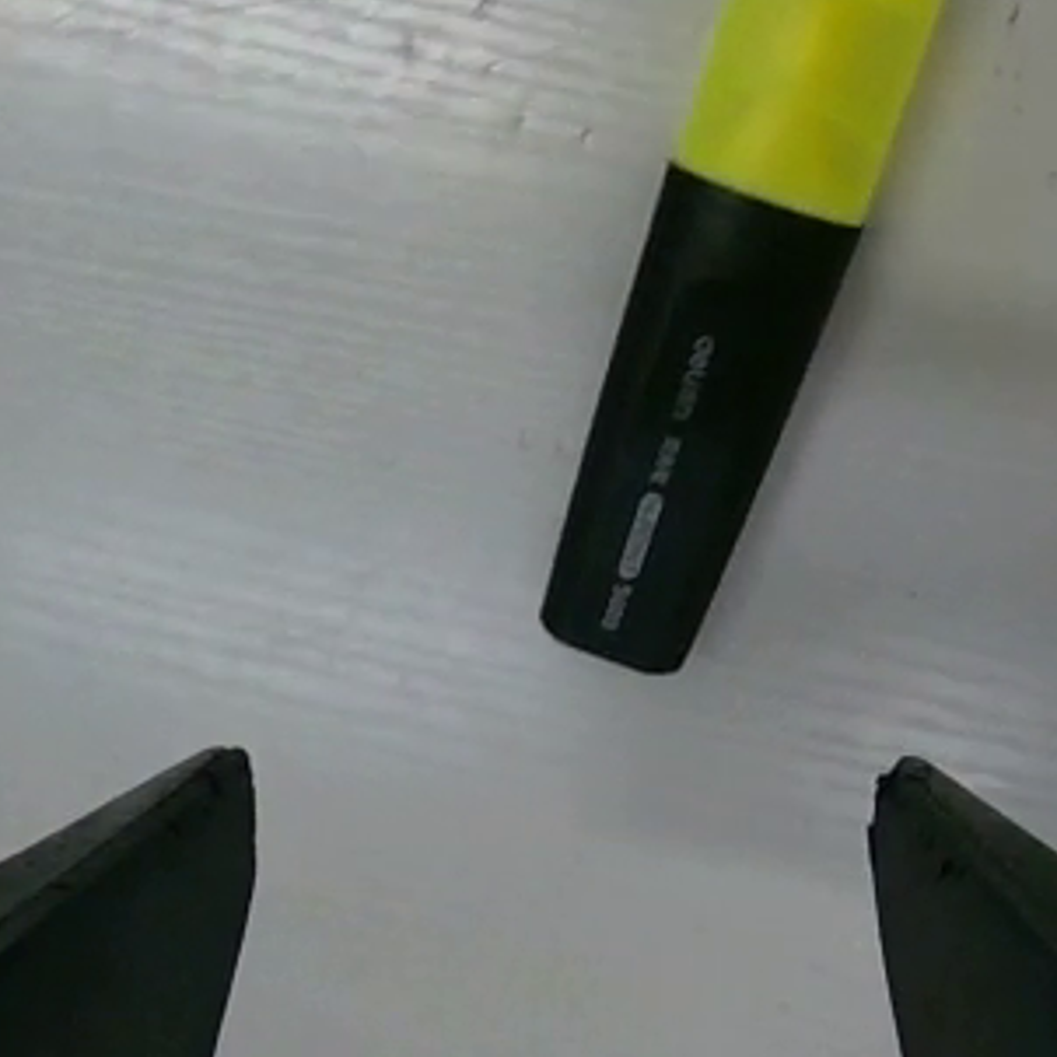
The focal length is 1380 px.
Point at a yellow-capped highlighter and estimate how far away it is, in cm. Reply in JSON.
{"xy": [827, 22], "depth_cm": 16.9}
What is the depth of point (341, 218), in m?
0.204
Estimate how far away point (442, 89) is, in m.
0.194
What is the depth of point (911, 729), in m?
0.218
